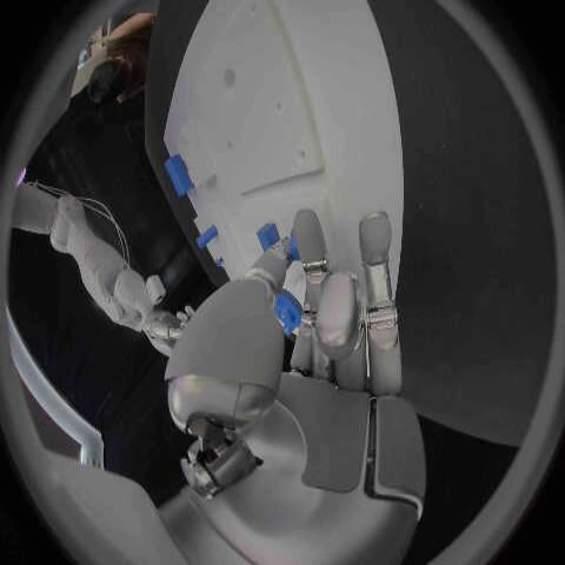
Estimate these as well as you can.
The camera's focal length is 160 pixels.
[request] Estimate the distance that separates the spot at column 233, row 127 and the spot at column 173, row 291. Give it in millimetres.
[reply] 1283 mm
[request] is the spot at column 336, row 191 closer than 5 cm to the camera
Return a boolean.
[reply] False
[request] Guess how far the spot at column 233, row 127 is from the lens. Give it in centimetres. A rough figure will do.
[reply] Around 11 cm.
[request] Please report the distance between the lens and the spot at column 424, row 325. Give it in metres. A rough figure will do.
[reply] About 0.11 m from the camera.
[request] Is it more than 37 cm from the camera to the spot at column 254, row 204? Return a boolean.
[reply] False
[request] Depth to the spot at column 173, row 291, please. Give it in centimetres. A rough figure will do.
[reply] Approximately 108 cm.
